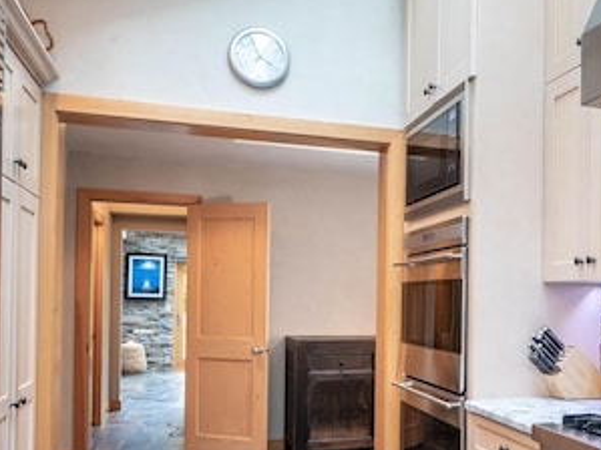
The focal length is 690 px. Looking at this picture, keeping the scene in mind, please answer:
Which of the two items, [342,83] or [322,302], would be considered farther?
[322,302]

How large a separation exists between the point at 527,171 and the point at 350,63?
1.24 meters

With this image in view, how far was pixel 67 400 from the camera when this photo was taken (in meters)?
5.59

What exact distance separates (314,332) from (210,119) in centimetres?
301

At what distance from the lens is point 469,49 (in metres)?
2.74

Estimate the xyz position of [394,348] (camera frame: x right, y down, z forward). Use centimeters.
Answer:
(47, 62, 341)

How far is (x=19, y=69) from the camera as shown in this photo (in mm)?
2845

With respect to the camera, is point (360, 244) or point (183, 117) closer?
point (183, 117)

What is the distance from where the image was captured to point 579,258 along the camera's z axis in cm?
235

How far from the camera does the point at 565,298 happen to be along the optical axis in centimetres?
263

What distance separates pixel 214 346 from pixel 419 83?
3141 mm

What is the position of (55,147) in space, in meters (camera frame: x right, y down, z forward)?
(-1.02, -0.31, 3.29)

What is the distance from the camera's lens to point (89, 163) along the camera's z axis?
6.00m

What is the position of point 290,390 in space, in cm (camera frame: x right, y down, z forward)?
(-8, 134, 560)

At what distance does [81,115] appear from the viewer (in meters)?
3.33

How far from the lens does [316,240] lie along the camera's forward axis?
240 inches

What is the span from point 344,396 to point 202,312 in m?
1.35

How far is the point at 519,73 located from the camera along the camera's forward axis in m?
2.71

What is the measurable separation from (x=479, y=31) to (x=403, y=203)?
100cm

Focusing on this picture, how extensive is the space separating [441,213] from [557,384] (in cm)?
88

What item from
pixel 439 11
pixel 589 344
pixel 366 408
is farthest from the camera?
pixel 366 408

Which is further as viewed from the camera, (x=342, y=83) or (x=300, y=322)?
(x=300, y=322)

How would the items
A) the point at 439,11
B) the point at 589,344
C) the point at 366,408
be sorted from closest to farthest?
the point at 589,344 < the point at 439,11 < the point at 366,408
